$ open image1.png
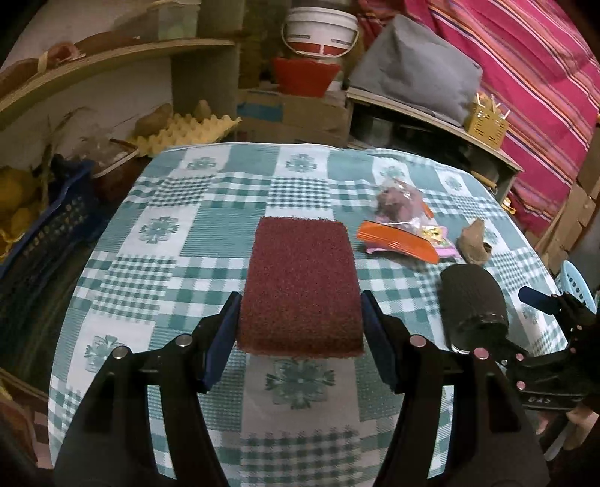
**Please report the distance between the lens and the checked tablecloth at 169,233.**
The depth is 8.7in.

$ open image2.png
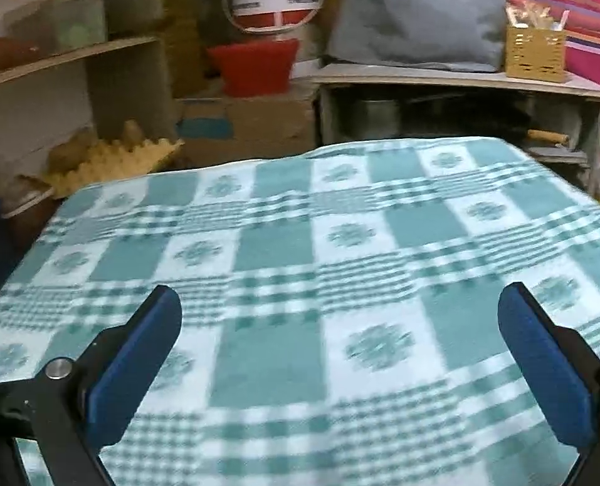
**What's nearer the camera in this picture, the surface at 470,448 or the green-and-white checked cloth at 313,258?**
Closer: the surface at 470,448

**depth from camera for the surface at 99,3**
Approximately 23.3in.

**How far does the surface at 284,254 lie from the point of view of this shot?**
Around 14.8in.

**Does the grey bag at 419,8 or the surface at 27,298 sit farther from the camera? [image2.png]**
The more distant is the grey bag at 419,8.

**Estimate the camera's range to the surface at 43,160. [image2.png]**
Maybe 29.7in.

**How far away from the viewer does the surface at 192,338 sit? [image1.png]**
Roughly 2.8in from the viewpoint.

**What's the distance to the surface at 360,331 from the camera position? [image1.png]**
Close to 4.0in.

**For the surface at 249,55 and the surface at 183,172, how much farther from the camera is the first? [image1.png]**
Approximately 11.9in.

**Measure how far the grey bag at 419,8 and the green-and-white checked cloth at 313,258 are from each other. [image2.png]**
Roughly 29.9in in a straight line.

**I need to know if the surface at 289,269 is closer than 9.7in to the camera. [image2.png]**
No

